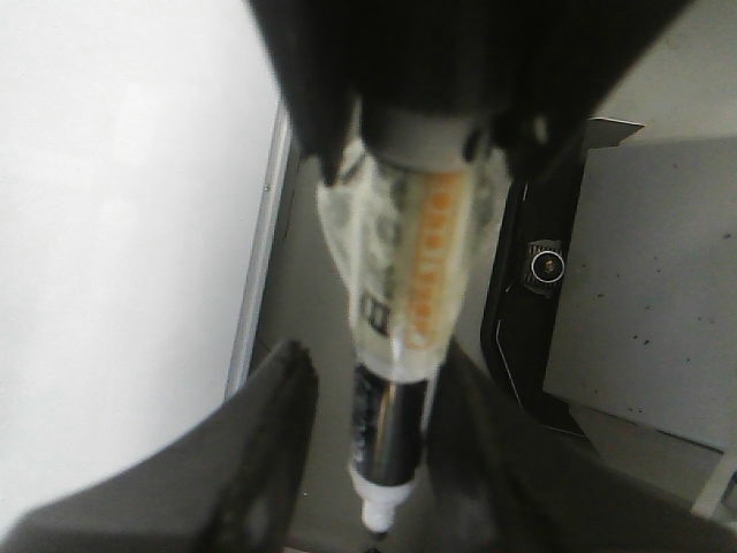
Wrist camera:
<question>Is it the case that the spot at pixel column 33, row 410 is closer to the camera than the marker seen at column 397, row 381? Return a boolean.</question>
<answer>False</answer>
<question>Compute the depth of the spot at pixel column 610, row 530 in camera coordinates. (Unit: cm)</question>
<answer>6.1 cm.</answer>
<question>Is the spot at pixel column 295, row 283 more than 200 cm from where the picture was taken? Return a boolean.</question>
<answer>False</answer>
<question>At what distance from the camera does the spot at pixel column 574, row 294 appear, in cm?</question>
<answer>78.6 cm.</answer>
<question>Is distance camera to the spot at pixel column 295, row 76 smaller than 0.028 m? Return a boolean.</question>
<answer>False</answer>
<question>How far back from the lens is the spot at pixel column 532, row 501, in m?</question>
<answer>0.066 m.</answer>
